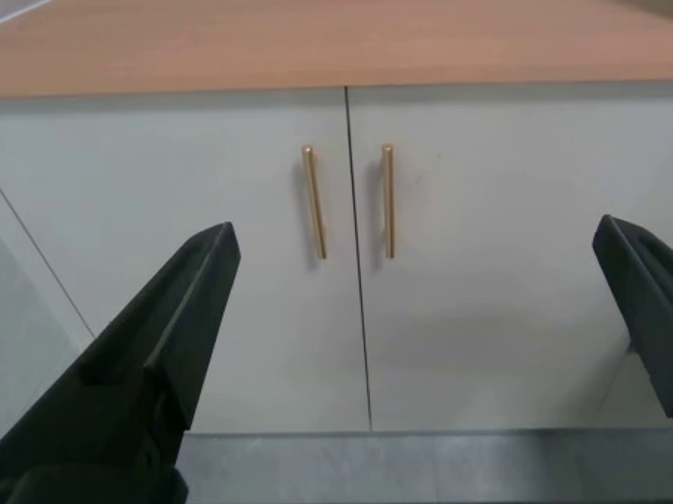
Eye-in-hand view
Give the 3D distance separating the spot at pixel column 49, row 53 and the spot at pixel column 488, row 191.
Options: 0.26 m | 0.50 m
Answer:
0.50 m
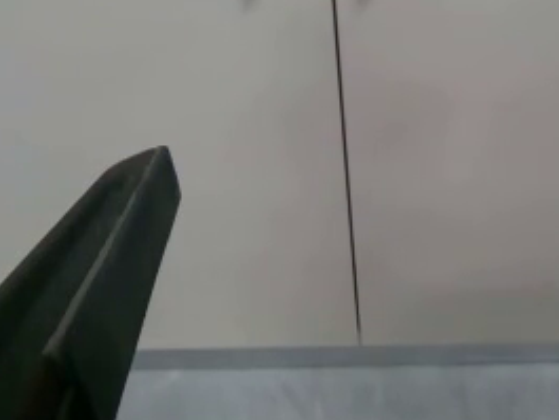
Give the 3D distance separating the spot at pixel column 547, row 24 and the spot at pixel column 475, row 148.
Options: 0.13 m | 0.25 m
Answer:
0.13 m
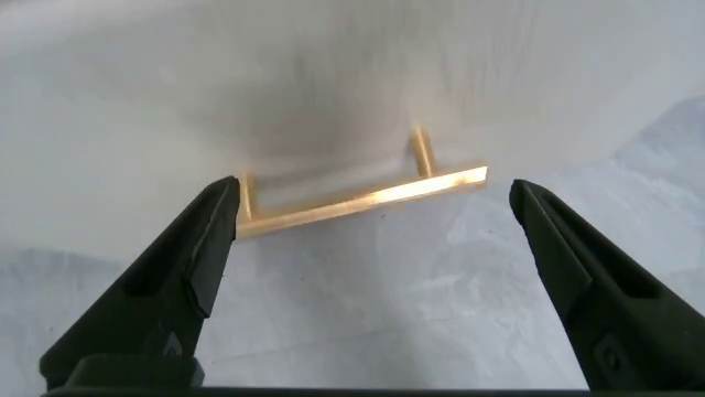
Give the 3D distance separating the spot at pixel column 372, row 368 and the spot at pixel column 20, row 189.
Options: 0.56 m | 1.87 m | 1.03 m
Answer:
0.56 m
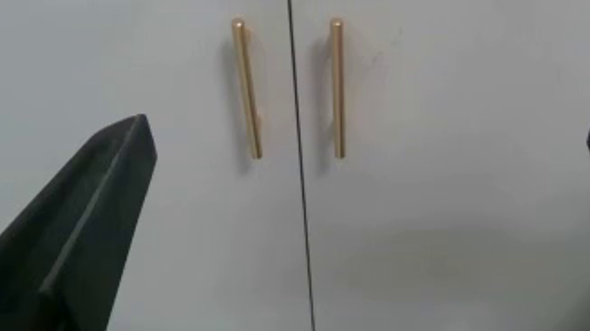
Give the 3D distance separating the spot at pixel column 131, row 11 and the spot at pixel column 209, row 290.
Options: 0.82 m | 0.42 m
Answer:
0.42 m
